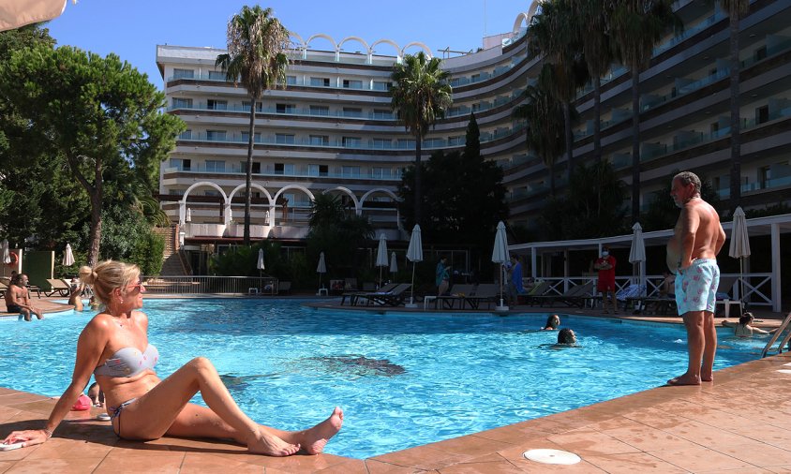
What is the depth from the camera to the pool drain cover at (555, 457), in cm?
324.6
